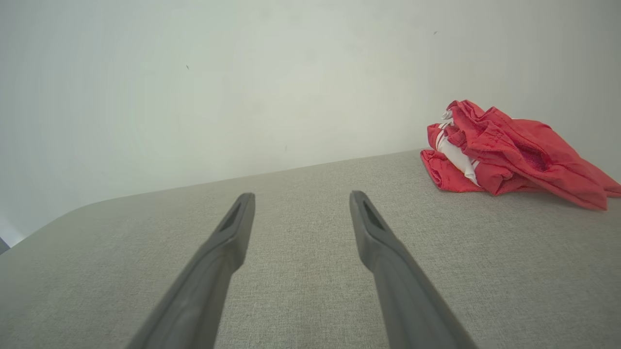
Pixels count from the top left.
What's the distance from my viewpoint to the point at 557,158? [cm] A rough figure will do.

Around 25 centimeters.

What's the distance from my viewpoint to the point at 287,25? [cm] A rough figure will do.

Around 53 centimeters.

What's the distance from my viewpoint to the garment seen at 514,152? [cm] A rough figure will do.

Around 26 centimeters.

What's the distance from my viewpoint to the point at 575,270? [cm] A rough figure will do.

Around 19 centimeters.

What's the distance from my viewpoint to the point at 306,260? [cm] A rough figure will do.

Around 25 centimeters.

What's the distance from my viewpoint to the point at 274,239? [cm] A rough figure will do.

Around 28 centimeters.

